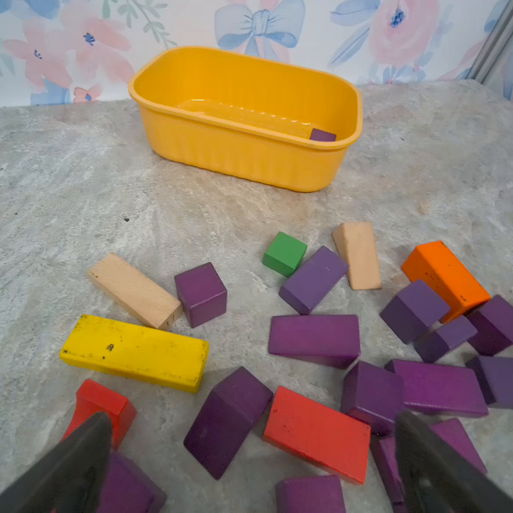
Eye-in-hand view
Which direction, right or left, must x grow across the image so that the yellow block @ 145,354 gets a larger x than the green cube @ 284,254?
left

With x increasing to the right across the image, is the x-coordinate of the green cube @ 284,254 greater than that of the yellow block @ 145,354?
yes

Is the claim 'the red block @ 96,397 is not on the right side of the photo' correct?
yes

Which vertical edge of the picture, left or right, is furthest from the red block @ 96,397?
right

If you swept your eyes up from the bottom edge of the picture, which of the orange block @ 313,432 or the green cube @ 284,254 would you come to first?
the orange block

